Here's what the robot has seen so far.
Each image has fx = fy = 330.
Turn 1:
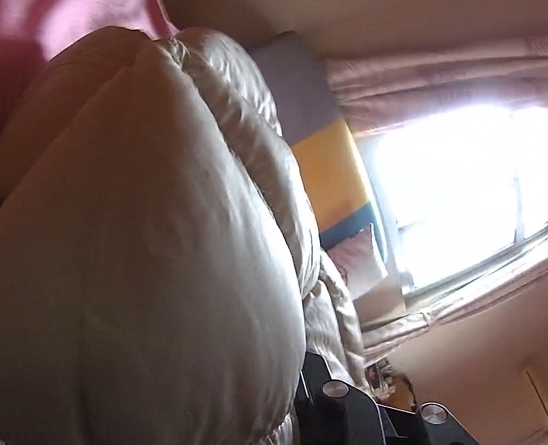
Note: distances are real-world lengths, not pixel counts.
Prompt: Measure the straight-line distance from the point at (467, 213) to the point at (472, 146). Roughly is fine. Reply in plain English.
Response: It comes to 0.4 m.

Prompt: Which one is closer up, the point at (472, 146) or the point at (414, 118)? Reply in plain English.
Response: I'd say the point at (414, 118).

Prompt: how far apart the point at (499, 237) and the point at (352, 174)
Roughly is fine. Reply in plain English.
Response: My estimate is 1.4 m.

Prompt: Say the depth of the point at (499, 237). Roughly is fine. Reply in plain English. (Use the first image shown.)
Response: 1.8 m, roughly.

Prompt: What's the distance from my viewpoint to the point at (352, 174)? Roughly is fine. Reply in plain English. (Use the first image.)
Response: The camera is 1.3 m from the point at (352, 174).

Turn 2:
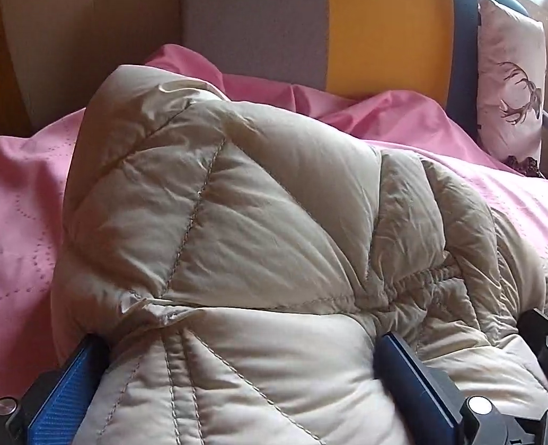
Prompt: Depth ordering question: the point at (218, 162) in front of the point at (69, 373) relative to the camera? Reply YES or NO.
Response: NO

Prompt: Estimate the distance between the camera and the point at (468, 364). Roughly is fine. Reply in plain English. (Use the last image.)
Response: About 0.1 m.

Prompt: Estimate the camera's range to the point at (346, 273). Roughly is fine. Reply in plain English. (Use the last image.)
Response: 0.1 m from the camera.

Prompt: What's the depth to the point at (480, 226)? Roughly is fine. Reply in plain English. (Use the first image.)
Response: Around 1.8 m.

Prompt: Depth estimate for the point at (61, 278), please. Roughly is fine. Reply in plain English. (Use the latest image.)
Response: I'd estimate 0.1 m.

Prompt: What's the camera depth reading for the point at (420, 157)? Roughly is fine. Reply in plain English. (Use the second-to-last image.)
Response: It's 1.6 m away.

